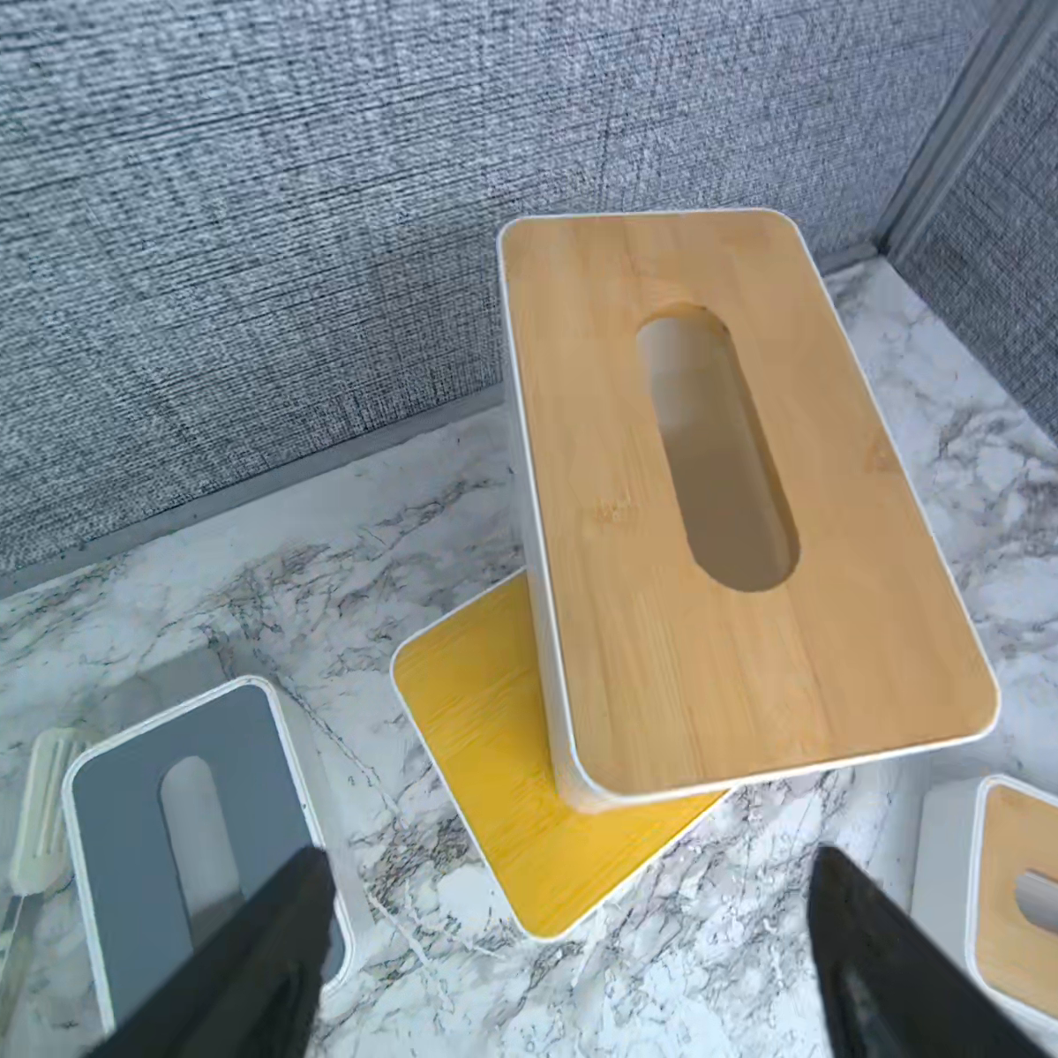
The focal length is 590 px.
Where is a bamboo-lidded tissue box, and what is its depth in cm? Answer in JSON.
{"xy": [758, 641], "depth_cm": 16.7}
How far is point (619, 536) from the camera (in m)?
0.176
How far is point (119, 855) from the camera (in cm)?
32.8
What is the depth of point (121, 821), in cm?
33.5
